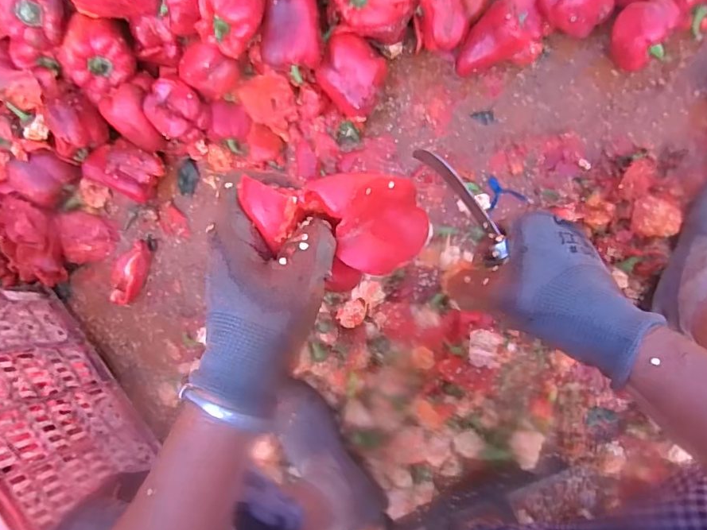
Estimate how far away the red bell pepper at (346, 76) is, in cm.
70.5
